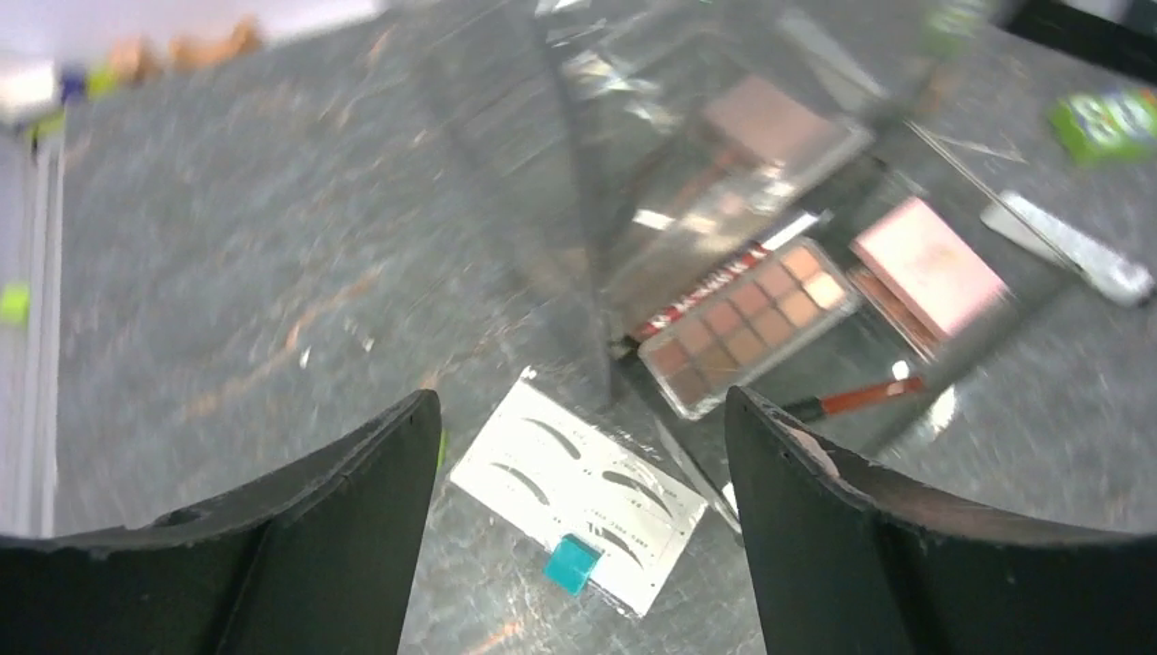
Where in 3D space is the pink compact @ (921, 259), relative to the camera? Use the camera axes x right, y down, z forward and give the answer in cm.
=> (19.6, -4.1, 34.4)
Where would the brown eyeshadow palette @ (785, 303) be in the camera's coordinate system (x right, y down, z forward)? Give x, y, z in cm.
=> (11.9, -1.5, 35.5)
